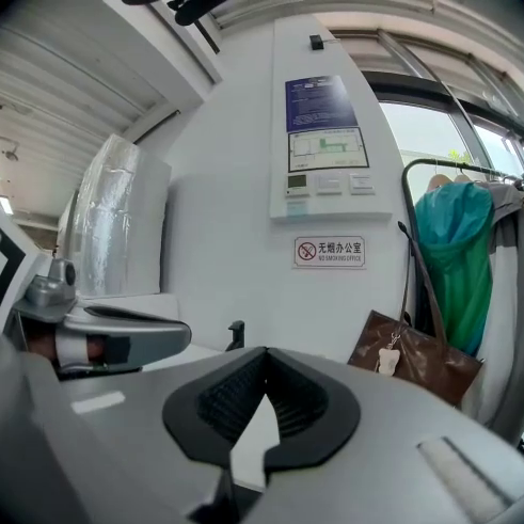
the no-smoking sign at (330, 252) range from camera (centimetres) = 52.4
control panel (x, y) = (297, 185)
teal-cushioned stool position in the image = No teal-cushioned stool visible.
